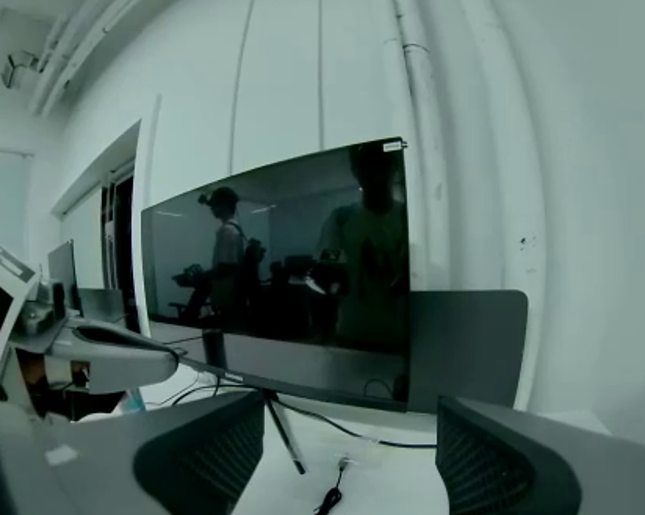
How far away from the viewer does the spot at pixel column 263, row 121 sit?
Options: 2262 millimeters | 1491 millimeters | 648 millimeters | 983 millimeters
648 millimeters
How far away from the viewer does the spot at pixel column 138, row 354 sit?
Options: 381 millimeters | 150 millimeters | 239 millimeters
150 millimeters
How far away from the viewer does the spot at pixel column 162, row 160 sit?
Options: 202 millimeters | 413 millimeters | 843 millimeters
843 millimeters
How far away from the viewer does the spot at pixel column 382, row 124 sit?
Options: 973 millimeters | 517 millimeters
517 millimeters
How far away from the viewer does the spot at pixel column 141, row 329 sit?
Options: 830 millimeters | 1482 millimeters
830 millimeters
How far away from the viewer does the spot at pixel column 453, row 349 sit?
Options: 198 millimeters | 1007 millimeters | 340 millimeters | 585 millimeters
340 millimeters
